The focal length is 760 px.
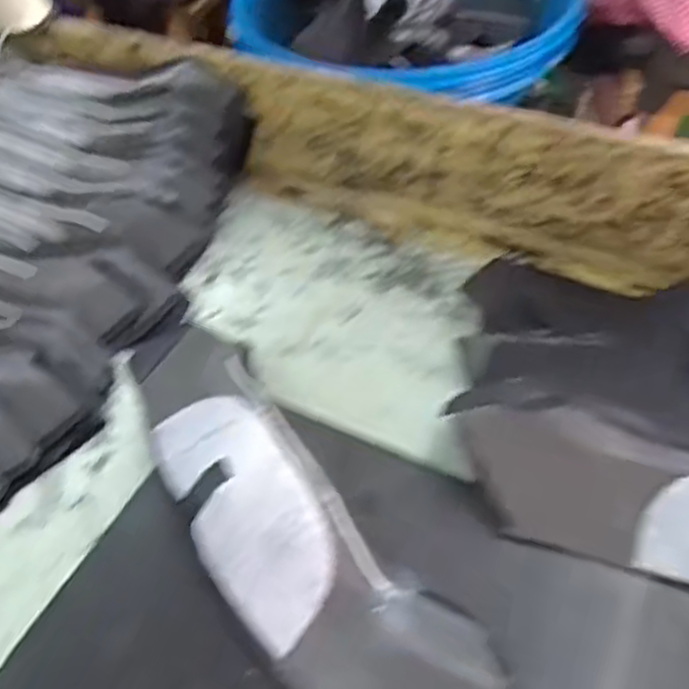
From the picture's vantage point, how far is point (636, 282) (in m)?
0.55

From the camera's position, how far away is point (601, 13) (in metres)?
1.22

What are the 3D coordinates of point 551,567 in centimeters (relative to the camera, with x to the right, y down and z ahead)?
(9.8, 10.5, 38.5)

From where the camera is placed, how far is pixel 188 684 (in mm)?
344

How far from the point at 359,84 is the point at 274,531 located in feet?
1.06

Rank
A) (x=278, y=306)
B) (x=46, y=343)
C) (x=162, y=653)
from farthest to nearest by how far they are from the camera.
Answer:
1. (x=278, y=306)
2. (x=46, y=343)
3. (x=162, y=653)

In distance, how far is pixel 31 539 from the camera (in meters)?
0.43

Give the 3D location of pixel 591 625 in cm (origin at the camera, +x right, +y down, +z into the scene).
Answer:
(10.9, 12.4, 36.5)

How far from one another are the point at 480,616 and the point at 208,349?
240mm

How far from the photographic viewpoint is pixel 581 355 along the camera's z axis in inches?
18.83

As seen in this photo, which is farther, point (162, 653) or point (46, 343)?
point (46, 343)

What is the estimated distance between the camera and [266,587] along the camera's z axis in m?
0.36

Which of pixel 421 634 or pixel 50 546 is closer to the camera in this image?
pixel 421 634

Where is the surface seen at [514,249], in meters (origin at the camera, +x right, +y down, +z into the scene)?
(0.127, -0.072, 0.583)

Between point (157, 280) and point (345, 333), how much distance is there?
0.14 metres

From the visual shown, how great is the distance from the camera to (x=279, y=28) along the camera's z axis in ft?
3.94

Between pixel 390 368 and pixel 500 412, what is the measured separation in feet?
0.43

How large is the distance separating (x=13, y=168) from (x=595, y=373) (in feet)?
1.37

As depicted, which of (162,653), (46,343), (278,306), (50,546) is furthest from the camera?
(278,306)

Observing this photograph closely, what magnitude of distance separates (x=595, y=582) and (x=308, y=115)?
376 millimetres

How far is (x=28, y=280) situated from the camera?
0.51m

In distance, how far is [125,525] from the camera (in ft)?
1.31
